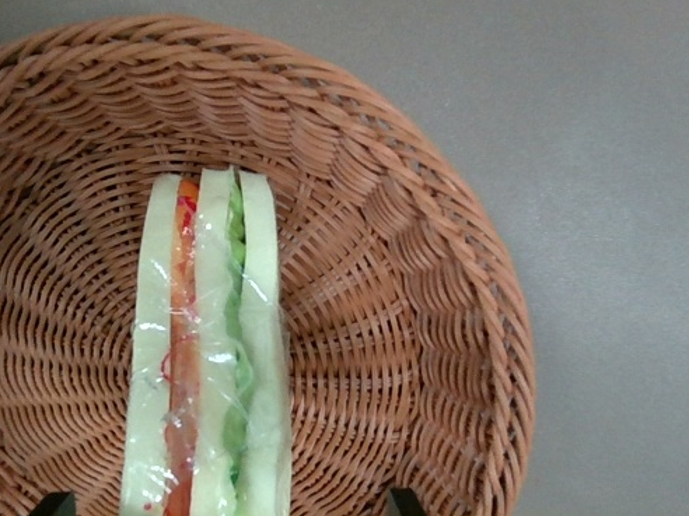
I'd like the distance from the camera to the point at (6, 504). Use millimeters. 255 mm
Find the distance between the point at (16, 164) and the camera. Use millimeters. 223 mm
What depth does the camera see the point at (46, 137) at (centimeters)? 21.9 cm
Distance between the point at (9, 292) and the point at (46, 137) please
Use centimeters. 7.9 cm
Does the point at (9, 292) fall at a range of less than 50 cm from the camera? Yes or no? yes
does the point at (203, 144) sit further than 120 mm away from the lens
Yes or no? yes
